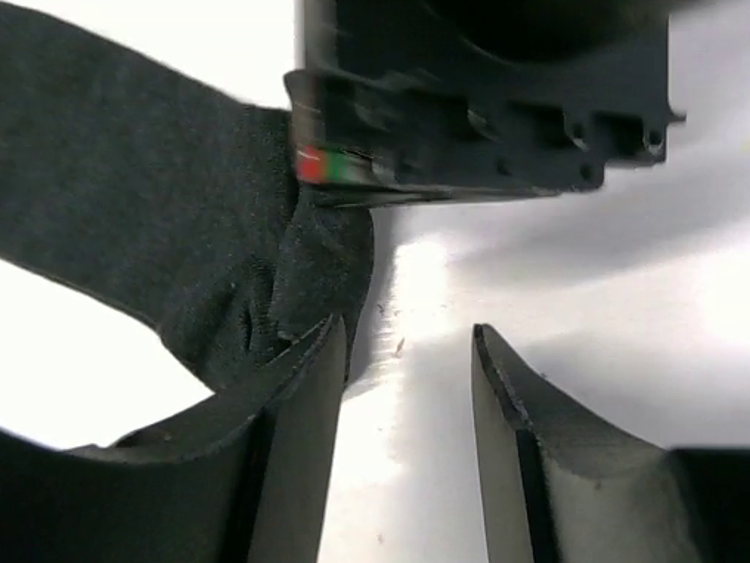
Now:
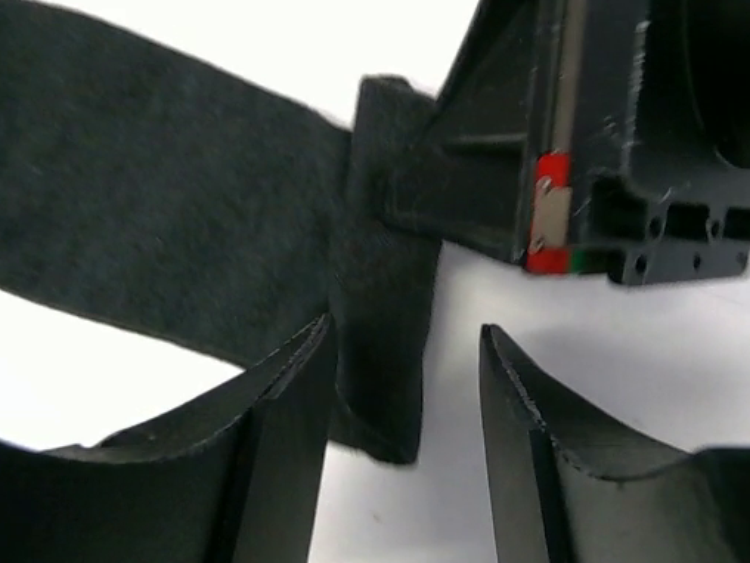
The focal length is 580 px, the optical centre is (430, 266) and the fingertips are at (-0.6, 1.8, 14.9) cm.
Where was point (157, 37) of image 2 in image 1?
[97, 31]
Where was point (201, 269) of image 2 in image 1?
[118, 232]
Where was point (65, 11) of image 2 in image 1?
[28, 10]
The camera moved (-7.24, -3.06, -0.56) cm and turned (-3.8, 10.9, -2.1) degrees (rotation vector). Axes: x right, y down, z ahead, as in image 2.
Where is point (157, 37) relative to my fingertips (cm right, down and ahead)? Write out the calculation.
Match in image 1: (97, 31)
Lens distortion: small
Corrected for the turn = (97, 31) rotated by (3.8, -10.9, 2.1) degrees = (-73, -71)
Disparity in x = -73 - 157 = -230 px
Pixels from centre = -73 - 430 = -503 px
Depth = (focal length * move right - pixels from centre * move ahead) / disparity = (580 * (-7.24) - (-503) * (-0.56)) / (-230) = (-4199.2 - 281.68) / (-230) = -4480.88 / (-230) = 19.5 cm
Right of the camera: about -9.3 cm
Down from the camera: about -7.8 cm
Offset = (right, down, depth) - fingertips = (-9.3, -7.8, 19.5) - (-0.6, 1.8, 14.9) = (-8.7, -9.6, 4.6) cm
Would the fingertips close on that exact spot? no
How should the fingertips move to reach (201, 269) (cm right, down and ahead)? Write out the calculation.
Match in image 1: (118, 232)
Lens distortion: small
Corrected for the turn = (118, 232) rotated by (3.8, -10.9, 2.1) degrees = (-43, 170)
Disparity in x = -43 - 201 = -244 px
Pixels from centre = -43 - 430 = -473 px
Depth = (focal length * move right - pixels from centre * move ahead) / disparity = (580 * (-7.24) - (-473) * (-0.56)) / (-244) = (-4199.2 - 264.88) / (-244) = -4464.08 / (-244) = 18.3 cm
Right of the camera = (x - centre x) * depth / focal length = (201 - 430) * 18.3 / 580 = -7.2 cm
Down from the camera = (y - centre y) * depth / focal length = (269 - 266) * 18.3 / 580 = 0.1 cm
Offset = (right, down, depth) - fingertips = (-7.2, 0.1, 18.3) - (-0.6, 1.8, 14.9) = (-6.6, -1.7, 3.4) cm
Would the fingertips close on that exact spot? no
